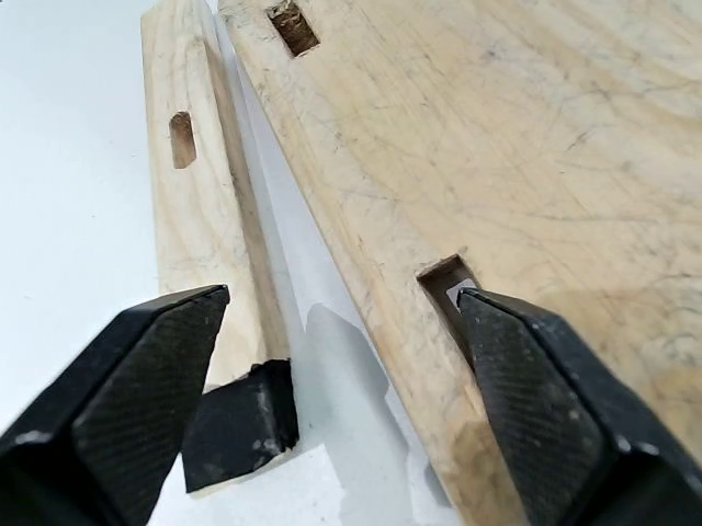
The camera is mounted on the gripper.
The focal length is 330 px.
How far back is pixel (440,111) relative to pixel (463,284), as seen by the camera? Use cm. 2.3cm.
Can you tell how far pixel (337,221) is from the camera? Use cm. 11.5cm.
How far from pixel (516,316) is pixel (352,35)? Use cm. 15.2cm.
At what distance from the camera does pixel (516,316) appear? Use cm. 7.1cm.
From where the camera is, is pixel (327,195) the more distant one compared to pixel (352,35)? (Y/N) N.
